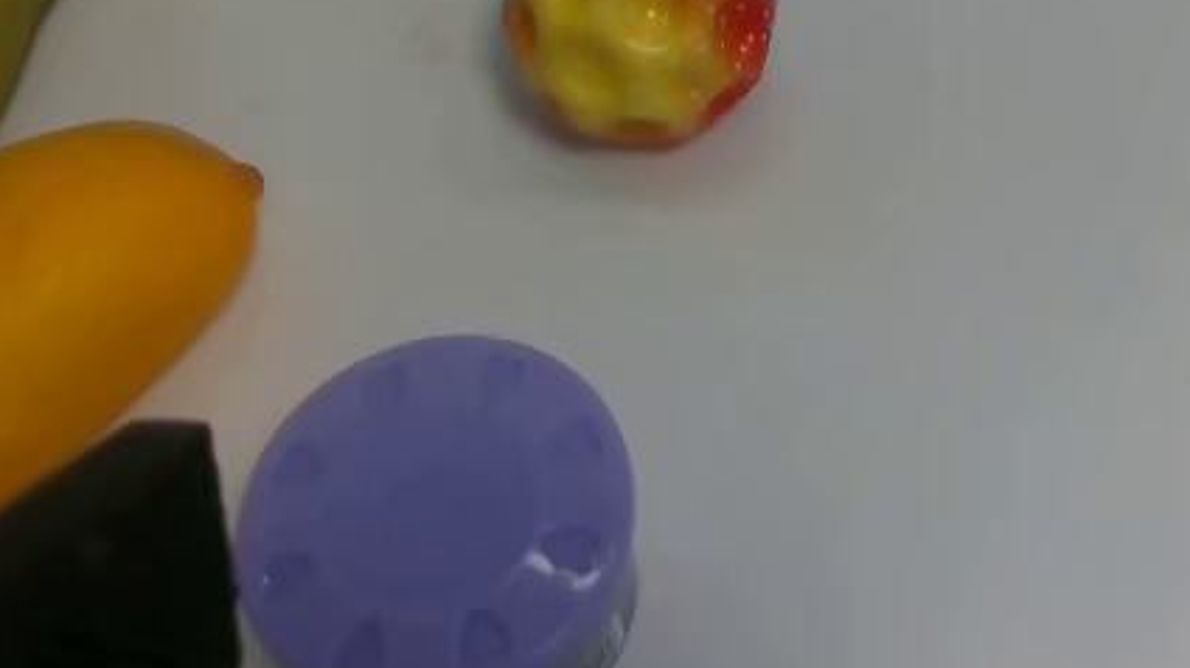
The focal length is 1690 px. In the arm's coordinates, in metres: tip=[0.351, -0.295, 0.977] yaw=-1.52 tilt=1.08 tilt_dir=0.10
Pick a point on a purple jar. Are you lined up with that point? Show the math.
Purple jar: pixel (439, 509)
Where the gripper would land if lowered vertically: below the image
Offset right in the image ~ -0.094 m
Offset up in the image ~ 0.091 m
Image right, in the arm's axes = (cos(yaw), sin(yaw)) = (cos(-1.52), sin(-1.52)) = (0.051, -0.999)
Image up, in the arm's axes = (-sin(yaw), cos(yaw)) = (0.999, 0.051)
Move = offset right * image right + offset up * image up = -0.094 * (0.051, -0.999) + 0.091 * (0.999, 0.051) = (0.086, 0.099) m
New position = tip + move = (0.351, -0.295) + (0.086, 0.099) = (0.437, -0.196) m
Length of the move = sqrt(0.086**2 + 0.099**2) = 0.131 m
Lined up (within 0.02 m)? 0.131 >= 0.02, so no
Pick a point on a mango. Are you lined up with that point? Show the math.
Mango: pixel (102, 239)
Where the gripper would land if lowered vertically: below the image
Offset right in the image ~ -0.176 m
Offset up in the image ~ 0.158 m
Image right, in the arm's axes = (cos(yaw), sin(yaw)) = (cos(-1.52), sin(-1.52)) = (0.051, -0.999)
Image up, in the arm's axes = (-sin(yaw), cos(yaw)) = (0.999, 0.051)
Move = offset right * image right + offset up * image up = -0.176 * (0.051, -0.999) + 0.158 * (0.999, 0.051) = (0.149, 0.184) m
New position = tip + move = (0.351, -0.295) + (0.149, 0.184) = (0.500, -0.111) m
Length of the move = sqrt(0.149**2 + 0.184**2) = 0.237 m
Lined up (within 0.02 m)? 0.237 >= 0.02, so no
